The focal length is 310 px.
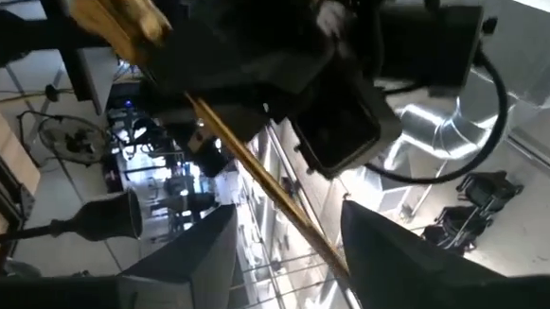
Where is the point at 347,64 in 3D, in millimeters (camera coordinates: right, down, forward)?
(41, -51, 175)

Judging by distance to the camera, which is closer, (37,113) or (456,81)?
(456,81)

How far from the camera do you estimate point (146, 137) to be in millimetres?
4418

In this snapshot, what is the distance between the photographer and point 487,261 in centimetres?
218.6

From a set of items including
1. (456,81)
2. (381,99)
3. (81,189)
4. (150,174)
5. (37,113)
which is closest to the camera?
(381,99)

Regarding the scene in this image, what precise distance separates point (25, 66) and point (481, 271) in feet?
10.288

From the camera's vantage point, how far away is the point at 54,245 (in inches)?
94.40

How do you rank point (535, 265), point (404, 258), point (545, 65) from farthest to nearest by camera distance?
point (535, 265), point (545, 65), point (404, 258)

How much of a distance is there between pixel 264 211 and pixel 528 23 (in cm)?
360.5

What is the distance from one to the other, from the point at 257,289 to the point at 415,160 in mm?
2778

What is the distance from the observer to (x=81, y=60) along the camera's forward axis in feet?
2.621

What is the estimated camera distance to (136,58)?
0.113 meters

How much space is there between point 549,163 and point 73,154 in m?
3.292

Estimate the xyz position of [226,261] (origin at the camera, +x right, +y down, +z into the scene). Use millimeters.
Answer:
(-13, 29, 82)

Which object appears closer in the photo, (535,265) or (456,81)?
(456,81)

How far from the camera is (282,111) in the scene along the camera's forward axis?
174mm

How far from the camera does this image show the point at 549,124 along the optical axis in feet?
5.882

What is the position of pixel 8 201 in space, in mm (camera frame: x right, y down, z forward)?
(-538, 96, 588)

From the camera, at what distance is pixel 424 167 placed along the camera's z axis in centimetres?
256.0

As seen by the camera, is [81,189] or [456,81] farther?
[81,189]

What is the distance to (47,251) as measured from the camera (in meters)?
2.285

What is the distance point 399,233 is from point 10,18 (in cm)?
56.8

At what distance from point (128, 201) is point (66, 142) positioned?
2.685 meters
